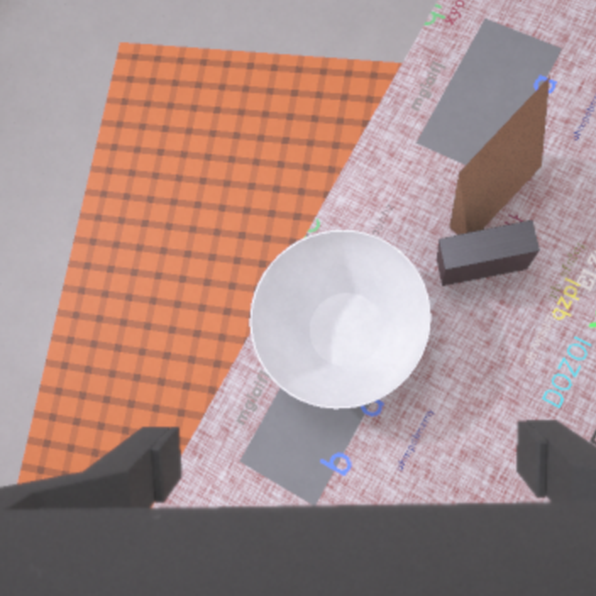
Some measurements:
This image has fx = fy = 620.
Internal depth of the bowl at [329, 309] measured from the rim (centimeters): 5.1 centimetres
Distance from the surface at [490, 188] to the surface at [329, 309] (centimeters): 15.2 centimetres
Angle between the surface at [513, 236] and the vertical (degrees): 90 degrees
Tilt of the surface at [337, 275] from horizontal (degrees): 51 degrees
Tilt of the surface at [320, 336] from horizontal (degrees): 1 degree
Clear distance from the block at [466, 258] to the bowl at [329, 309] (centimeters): 1.8 centimetres
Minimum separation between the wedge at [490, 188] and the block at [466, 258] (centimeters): 0.6 centimetres
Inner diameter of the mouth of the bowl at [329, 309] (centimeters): 12.8 centimetres
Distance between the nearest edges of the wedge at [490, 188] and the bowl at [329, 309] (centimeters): 5.1 centimetres
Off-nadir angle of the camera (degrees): 17 degrees
